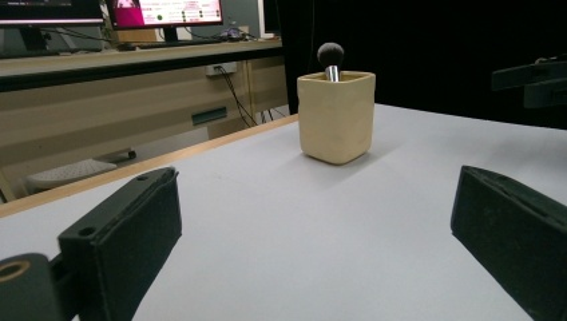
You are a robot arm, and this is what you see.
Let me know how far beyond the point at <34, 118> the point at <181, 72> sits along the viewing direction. It's 0.31 m farther away.
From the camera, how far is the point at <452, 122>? Roughly 0.52 m from the viewpoint.
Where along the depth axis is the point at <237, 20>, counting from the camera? Close to 3.02 m.
